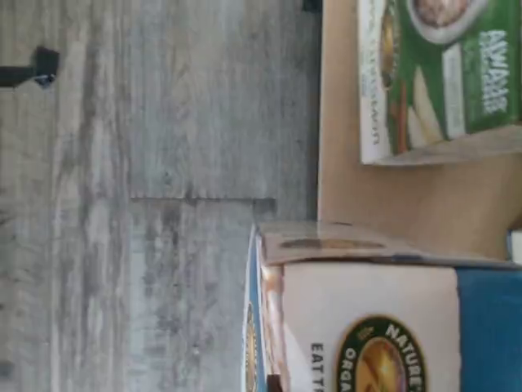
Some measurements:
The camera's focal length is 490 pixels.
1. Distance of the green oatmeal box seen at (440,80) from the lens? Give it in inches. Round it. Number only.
9
